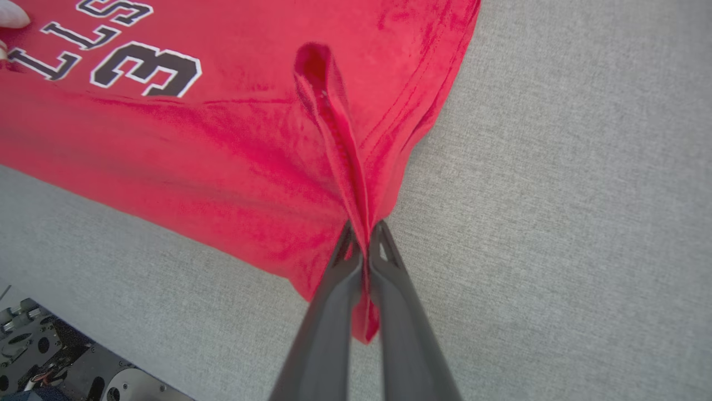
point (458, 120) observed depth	16.7 cm
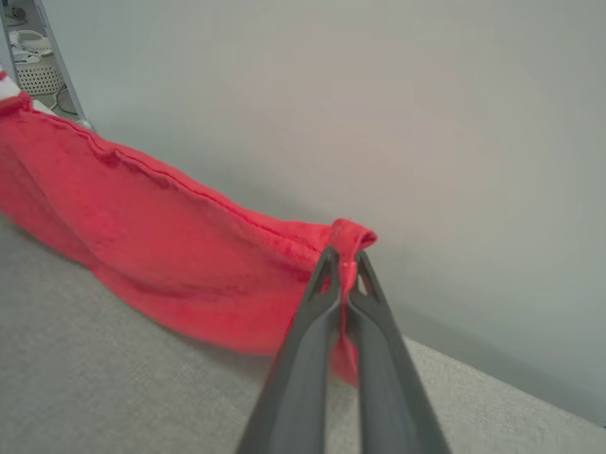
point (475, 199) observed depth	31.2 cm
